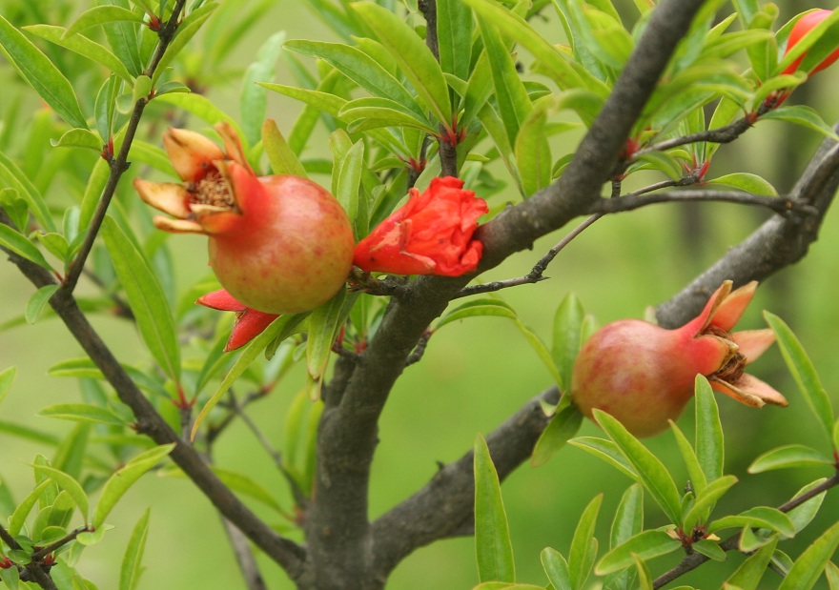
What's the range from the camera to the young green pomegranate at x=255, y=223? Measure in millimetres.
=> About 311 millimetres
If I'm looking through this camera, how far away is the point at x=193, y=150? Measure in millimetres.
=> About 316 millimetres
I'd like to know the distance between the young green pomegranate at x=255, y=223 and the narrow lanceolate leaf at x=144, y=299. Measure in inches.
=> About 6 inches
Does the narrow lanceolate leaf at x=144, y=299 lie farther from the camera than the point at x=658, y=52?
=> Yes
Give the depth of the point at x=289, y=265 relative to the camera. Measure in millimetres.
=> About 313 millimetres
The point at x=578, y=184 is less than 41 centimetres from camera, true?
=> Yes
